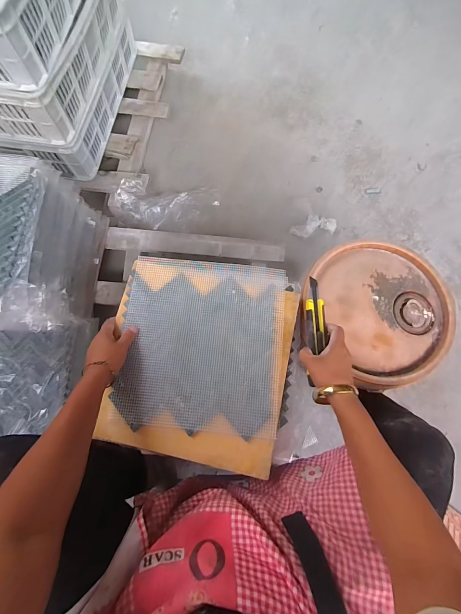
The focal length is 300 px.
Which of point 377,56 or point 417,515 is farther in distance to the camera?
point 377,56

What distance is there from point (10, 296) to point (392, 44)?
1599 mm

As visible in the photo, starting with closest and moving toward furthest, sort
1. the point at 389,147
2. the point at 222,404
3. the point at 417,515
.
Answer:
the point at 417,515 < the point at 222,404 < the point at 389,147

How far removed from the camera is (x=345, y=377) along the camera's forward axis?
1.429 ft

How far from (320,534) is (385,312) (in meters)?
0.385

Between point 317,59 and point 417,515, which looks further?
point 317,59

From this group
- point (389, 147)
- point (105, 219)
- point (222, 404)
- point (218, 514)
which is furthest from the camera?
point (389, 147)

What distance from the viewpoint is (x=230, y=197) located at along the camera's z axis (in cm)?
102.2

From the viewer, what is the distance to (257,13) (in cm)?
127.1

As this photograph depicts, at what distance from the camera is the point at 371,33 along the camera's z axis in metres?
1.205

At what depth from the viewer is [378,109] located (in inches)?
43.95

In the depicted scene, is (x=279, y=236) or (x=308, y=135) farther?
(x=308, y=135)

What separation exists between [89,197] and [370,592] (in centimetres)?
108.6

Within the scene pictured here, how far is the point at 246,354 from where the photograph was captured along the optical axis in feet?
1.753

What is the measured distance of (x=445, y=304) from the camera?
0.579 m

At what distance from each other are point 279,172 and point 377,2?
35.54 inches

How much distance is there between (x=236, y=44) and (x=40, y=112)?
3.077ft

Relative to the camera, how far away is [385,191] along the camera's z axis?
1.040 m

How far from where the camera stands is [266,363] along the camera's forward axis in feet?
1.729

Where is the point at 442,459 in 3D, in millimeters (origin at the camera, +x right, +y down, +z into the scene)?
(292, 210, 411)

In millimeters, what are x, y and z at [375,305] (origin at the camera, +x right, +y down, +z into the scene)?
(279, -2, 576)

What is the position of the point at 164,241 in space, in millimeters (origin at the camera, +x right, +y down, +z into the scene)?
(-205, -203, 932)

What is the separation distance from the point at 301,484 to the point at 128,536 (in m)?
0.265
